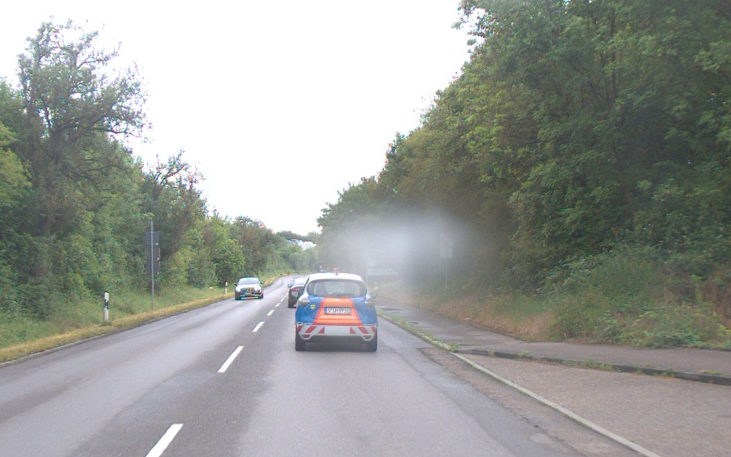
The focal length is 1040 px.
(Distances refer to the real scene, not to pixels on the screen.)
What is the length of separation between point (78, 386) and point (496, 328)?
15388mm

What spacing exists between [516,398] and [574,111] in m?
15.2

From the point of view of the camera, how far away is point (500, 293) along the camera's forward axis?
35.1 m

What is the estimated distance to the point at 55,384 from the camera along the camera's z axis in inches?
608

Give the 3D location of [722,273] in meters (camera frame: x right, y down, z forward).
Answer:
(7.51, 0.91, 22.17)

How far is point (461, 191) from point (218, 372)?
21553 mm

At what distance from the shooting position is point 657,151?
30452 mm

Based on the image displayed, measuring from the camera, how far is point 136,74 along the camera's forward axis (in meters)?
35.2

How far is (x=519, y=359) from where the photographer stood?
19.2 meters

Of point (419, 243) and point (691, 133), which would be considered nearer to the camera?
point (691, 133)

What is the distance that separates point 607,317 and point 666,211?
4553mm

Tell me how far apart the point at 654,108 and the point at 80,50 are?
18408 millimetres

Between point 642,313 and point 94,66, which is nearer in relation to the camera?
point 642,313

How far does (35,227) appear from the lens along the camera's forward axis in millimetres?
34224

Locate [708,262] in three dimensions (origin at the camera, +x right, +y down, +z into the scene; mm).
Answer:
(7232, 683, 22276)

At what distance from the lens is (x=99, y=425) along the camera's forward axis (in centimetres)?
1097

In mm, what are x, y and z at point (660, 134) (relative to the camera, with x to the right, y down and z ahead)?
(7500, -2259, 26891)

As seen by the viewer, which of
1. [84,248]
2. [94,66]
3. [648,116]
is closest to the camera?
[648,116]

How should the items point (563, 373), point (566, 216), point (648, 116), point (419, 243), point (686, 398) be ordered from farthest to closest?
point (419, 243), point (566, 216), point (648, 116), point (563, 373), point (686, 398)

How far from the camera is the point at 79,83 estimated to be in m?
31.9

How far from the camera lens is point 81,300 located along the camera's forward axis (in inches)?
1693

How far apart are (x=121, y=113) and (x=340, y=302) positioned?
15.4 meters

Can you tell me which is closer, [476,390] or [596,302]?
[476,390]
